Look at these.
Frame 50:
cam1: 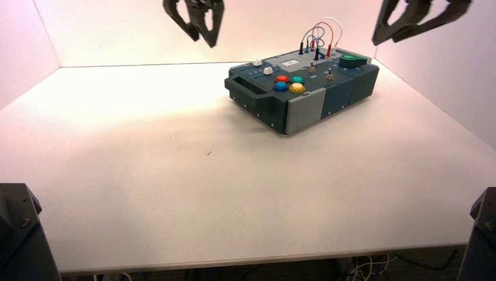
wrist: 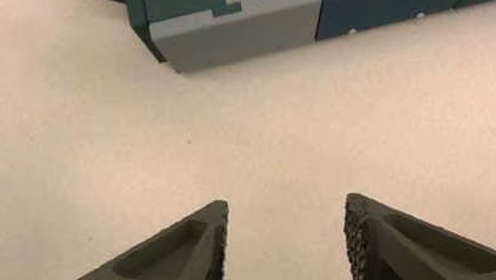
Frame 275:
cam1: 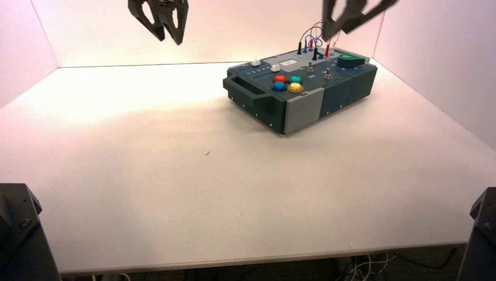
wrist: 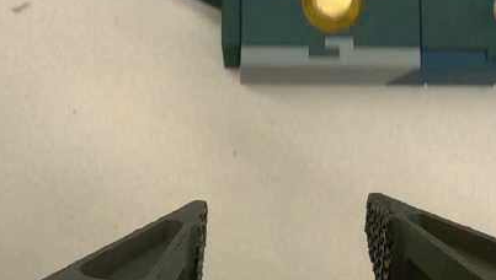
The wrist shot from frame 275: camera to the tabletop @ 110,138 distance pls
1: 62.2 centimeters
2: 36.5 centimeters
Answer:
2: 36.5 centimeters
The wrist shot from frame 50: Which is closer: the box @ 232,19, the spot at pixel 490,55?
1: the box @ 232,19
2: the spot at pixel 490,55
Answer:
1: the box @ 232,19
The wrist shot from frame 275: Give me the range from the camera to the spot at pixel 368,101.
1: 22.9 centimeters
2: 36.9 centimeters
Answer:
2: 36.9 centimeters
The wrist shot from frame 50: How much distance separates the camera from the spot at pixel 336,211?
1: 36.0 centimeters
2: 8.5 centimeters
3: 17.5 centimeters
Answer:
1: 36.0 centimeters
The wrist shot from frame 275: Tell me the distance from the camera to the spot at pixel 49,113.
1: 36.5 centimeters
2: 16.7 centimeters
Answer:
1: 36.5 centimeters
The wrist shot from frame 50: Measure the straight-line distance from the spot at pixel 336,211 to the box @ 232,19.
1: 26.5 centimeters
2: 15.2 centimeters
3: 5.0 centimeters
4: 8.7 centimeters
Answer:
2: 15.2 centimeters
